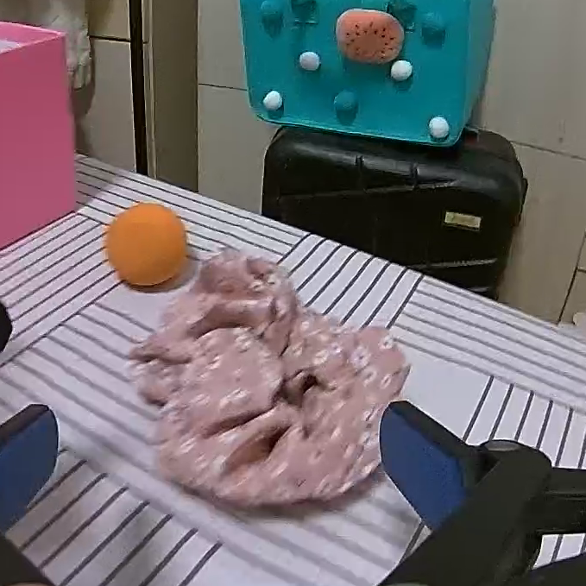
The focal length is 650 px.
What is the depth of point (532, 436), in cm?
23.9
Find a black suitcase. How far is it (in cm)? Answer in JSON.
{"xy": [391, 199], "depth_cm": 80.7}
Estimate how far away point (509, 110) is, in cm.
89.3
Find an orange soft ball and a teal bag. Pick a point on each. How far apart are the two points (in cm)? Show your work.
Orange soft ball: pixel (147, 244), depth ≈ 30.8 cm
Teal bag: pixel (365, 61), depth ≈ 74.7 cm
Gap across the image ≈ 32.6 cm
Depth gap = 74.7 − 30.8 = 43.9 cm
Distance = √(gap across the image² + depth gap²) = √(32.6² + 43.9²) = 54.7 cm
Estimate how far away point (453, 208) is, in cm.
78.2
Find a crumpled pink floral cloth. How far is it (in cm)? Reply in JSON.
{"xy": [270, 406], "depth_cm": 20.7}
